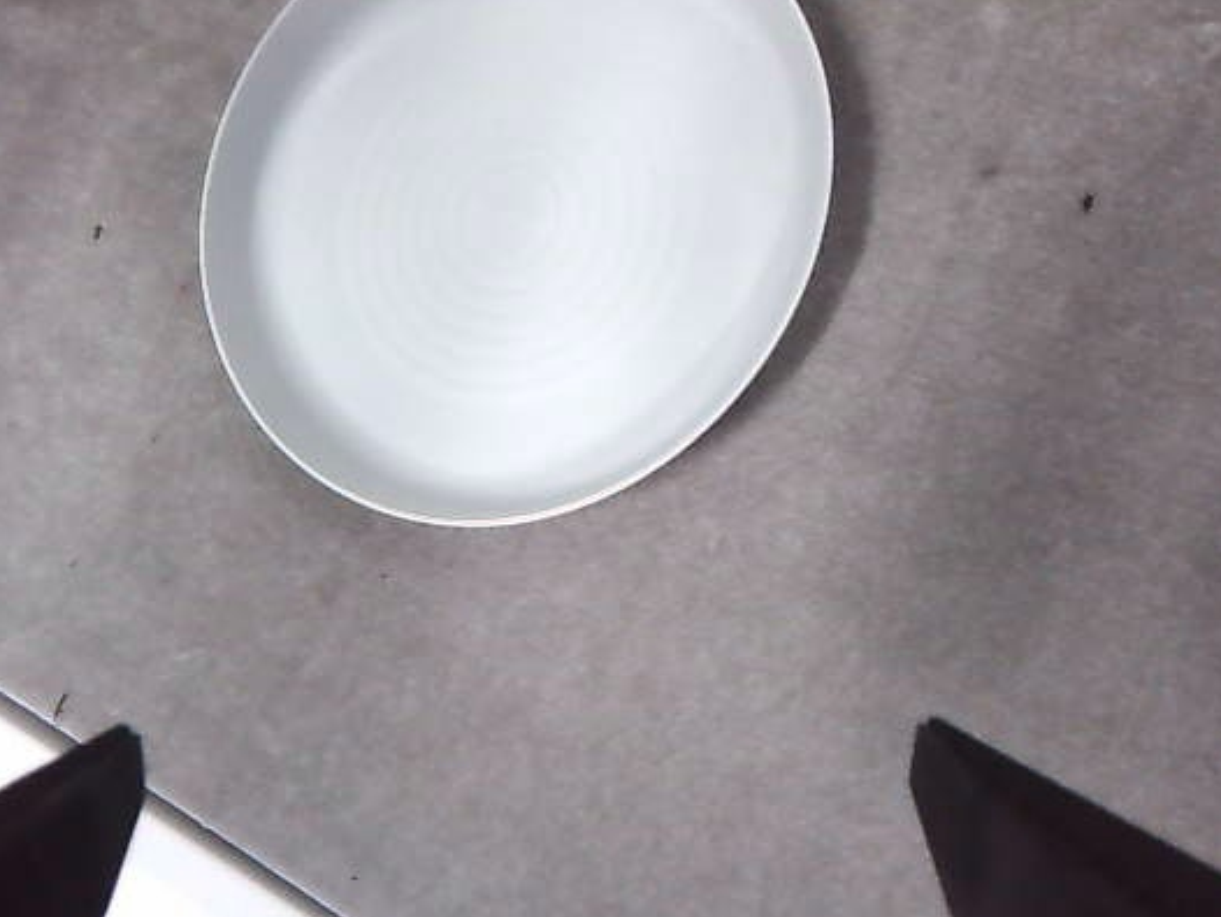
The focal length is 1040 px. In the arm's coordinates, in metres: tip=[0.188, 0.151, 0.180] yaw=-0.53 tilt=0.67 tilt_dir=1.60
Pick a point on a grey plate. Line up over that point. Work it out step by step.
Grey plate: at (523, 217)
Where the gripper would land: (765, 727)
Offset right in the picture ≈ -0.061 m
Offset up in the picture ≈ 0.142 m
Picture right, in the arm's axes = (cos(yaw), sin(yaw)) = (cos(-0.53), sin(-0.53)) = (0.863, -0.506)
Picture up, in the arm's axes = (-sin(yaw), cos(yaw)) = (0.506, 0.863)
Move = offset right · picture right + offset up · picture up = -0.061 · (0.863, -0.506) + 0.142 · (0.506, 0.863) = (0.019, 0.153) m
Target = tip + move = (0.188, 0.151) + (0.019, 0.153) = (0.207, 0.304) m
Length of the move = √(0.019² + 0.153²) = 0.154 m
Lined up to begin with (within 0.02 m)? 0.154 ≥ 0.02, so no
